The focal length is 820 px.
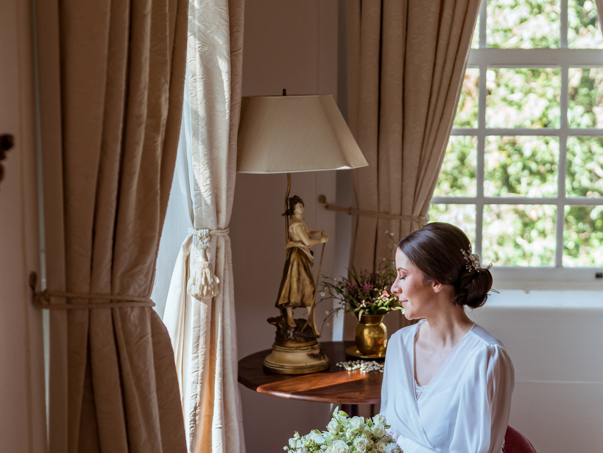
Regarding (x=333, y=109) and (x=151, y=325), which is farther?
(x=333, y=109)

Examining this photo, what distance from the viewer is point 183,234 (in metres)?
2.90

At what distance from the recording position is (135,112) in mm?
1612

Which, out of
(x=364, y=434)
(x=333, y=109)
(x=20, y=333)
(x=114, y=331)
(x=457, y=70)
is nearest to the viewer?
(x=20, y=333)

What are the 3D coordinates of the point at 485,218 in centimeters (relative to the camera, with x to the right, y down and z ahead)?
(87, -4, 387)

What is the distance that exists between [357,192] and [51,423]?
222 centimetres

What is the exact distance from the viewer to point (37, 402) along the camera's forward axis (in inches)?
57.4

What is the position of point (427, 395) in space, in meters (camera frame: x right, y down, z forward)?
(0.37, 0.49, 2.40)

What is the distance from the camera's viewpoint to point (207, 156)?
2.71 m

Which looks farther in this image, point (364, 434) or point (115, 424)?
point (364, 434)

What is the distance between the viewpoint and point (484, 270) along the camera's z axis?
8.07 ft

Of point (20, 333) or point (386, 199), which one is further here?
point (386, 199)

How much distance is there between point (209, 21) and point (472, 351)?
4.33ft

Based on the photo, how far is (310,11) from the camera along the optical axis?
3.48 meters

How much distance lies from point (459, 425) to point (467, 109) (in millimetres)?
1965

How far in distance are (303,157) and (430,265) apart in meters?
0.56

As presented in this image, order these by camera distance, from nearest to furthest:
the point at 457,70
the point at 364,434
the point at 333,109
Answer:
the point at 364,434
the point at 333,109
the point at 457,70

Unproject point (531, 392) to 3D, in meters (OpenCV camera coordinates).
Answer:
(1.07, 0.77, 3.81)

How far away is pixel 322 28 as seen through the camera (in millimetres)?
3506

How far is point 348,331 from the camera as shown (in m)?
3.58

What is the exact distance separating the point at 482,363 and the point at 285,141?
3.19 ft

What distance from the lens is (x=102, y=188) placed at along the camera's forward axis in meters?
1.55

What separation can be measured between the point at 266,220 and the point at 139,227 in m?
1.87
